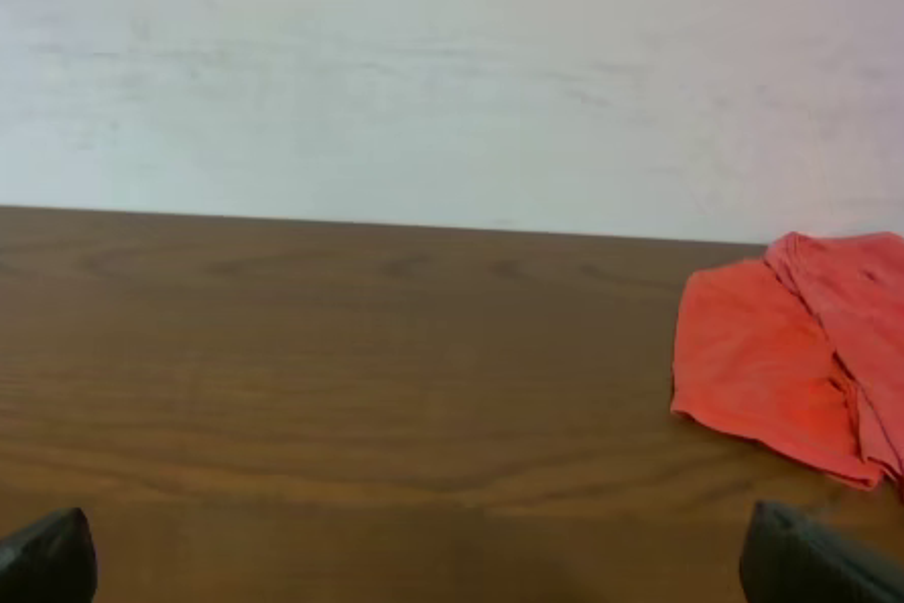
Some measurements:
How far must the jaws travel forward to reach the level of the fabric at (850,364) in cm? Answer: 30.7
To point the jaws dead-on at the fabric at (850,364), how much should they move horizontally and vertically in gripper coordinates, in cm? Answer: right 28.4 and down 13.4
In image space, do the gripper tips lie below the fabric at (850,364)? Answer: yes
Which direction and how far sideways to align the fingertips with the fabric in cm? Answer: right 28.4
